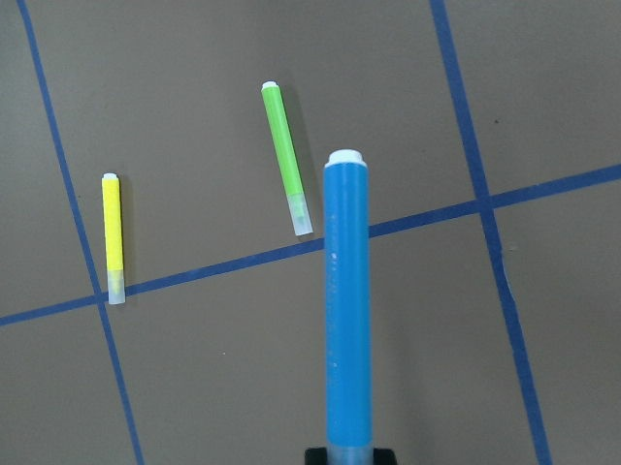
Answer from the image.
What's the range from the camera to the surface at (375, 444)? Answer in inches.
Looking through the camera, the surface at (375, 444) is about 15.1in away.

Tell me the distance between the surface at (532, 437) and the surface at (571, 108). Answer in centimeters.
Measured point to point, the surface at (532, 437) and the surface at (571, 108) are 24.4cm apart.

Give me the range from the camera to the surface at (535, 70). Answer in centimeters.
The camera sees the surface at (535, 70) at a depth of 31.5cm.

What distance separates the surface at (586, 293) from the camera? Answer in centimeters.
The estimated depth of the surface at (586, 293) from the camera is 31.7cm.

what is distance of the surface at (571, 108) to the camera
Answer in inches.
The camera sees the surface at (571, 108) at a depth of 12.2in.

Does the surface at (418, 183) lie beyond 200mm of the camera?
yep

